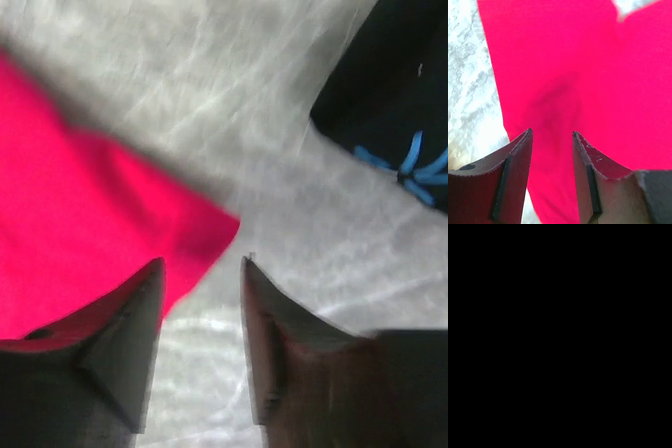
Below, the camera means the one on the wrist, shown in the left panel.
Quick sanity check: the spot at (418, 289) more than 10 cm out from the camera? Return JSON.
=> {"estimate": true}
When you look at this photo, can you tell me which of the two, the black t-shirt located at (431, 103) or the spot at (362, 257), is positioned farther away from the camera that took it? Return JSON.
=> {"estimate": "spot at (362, 257)"}
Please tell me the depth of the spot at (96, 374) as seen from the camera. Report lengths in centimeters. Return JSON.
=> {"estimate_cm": 6.7}
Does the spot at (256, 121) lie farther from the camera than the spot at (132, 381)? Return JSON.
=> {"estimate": true}
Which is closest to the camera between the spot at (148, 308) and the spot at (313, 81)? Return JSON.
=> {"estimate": "spot at (148, 308)"}
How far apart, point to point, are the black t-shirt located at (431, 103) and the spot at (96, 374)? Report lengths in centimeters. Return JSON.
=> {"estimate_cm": 12.6}
